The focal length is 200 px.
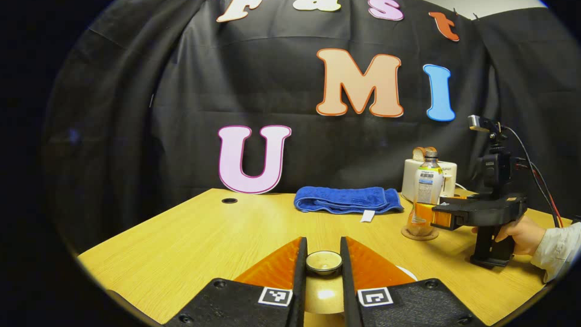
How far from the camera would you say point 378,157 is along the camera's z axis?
668mm

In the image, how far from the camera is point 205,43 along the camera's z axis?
67.9 cm

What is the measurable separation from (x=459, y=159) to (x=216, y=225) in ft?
2.864

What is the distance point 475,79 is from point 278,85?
0.883 meters

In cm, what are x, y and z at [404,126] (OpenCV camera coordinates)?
(42.5, -15.9, 62.6)

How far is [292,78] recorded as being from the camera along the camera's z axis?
2.207 feet

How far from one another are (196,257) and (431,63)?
1.042 meters

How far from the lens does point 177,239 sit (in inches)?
12.04

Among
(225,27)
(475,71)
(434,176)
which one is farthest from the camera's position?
(225,27)

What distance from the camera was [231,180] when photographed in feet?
2.411

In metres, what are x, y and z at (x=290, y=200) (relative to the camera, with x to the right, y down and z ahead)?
(-0.002, 0.141, 0.640)

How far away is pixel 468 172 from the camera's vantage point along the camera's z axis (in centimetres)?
54.2

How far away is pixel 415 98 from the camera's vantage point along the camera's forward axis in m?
0.598

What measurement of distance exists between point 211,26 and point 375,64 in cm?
81.2

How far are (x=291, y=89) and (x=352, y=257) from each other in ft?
2.256

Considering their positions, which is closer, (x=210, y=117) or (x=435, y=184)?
(x=435, y=184)

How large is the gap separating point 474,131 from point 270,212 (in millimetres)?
851

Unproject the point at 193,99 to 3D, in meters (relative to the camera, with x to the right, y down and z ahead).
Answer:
(-0.421, -0.294, 0.706)

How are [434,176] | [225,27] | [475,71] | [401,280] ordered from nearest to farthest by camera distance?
[401,280]
[434,176]
[475,71]
[225,27]

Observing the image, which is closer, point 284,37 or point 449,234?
point 449,234

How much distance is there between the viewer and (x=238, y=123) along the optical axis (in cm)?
73.4

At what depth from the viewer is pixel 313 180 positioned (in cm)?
71.9

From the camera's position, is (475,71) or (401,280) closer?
(401,280)
